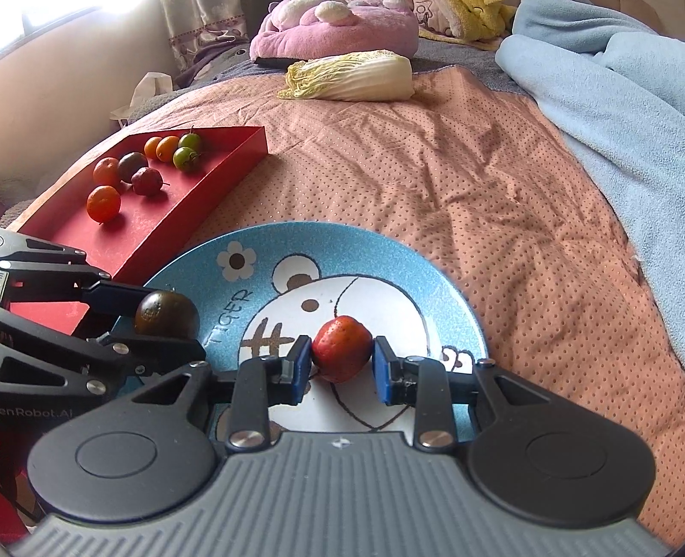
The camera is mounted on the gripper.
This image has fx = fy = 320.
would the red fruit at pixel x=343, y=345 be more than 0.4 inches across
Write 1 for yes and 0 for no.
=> 1
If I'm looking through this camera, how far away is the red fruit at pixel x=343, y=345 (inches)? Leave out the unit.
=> 5.2
